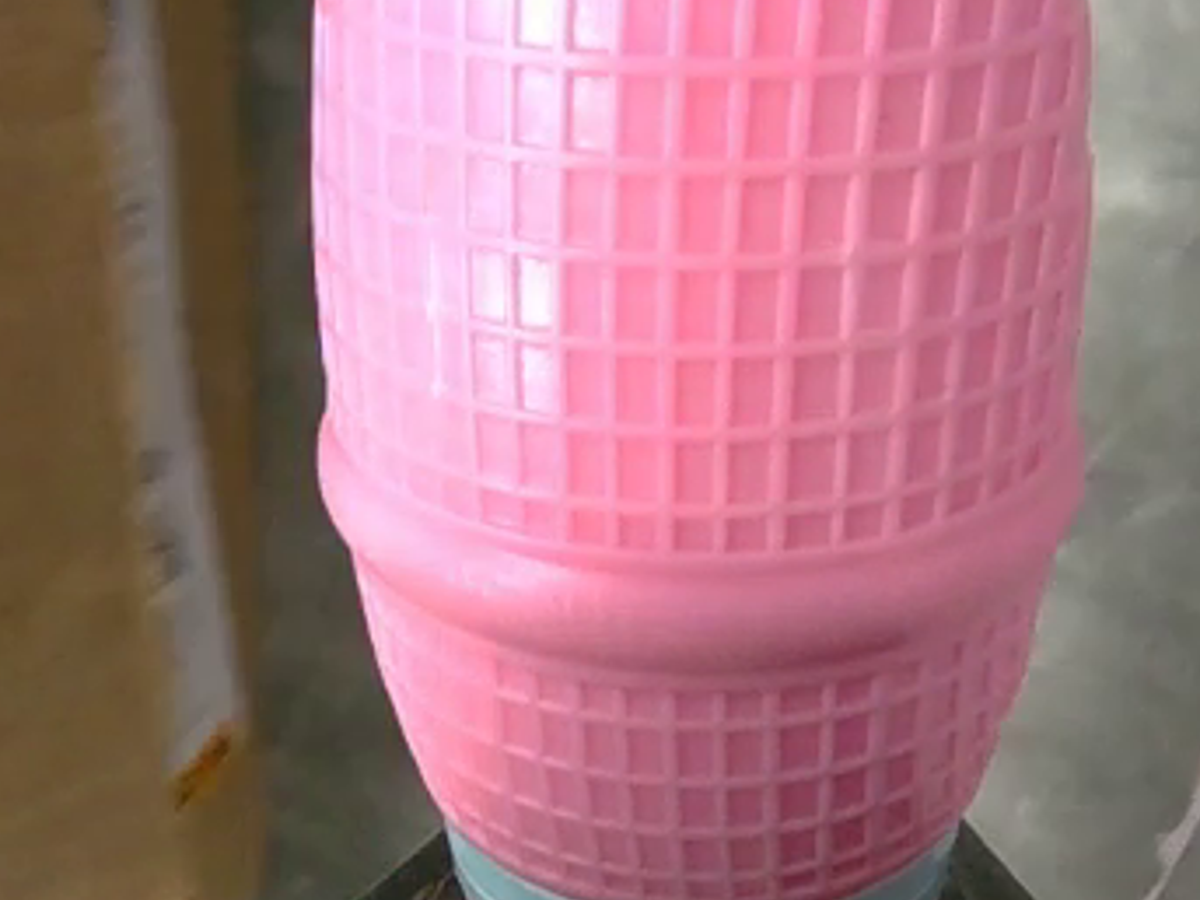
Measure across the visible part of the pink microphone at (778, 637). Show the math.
True size ~ 4.0 cm
Endpoints: (372, 637), (1030, 637)
Size in the image = 1030 - 372 = 658 px
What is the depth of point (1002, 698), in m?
0.098
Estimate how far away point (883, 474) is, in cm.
8.0
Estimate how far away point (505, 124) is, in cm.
7.2
